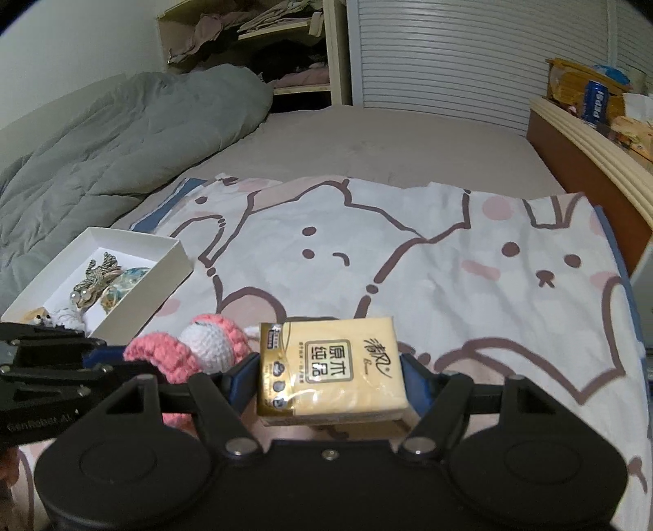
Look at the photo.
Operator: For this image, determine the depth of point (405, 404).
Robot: 11.4 cm
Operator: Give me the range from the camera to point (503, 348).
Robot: 24.1 cm
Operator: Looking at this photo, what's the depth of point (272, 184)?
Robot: 52.0 cm
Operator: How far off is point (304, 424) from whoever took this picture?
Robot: 11.9 cm
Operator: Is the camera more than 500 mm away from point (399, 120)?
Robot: yes
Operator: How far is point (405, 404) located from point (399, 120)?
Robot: 86.6 cm
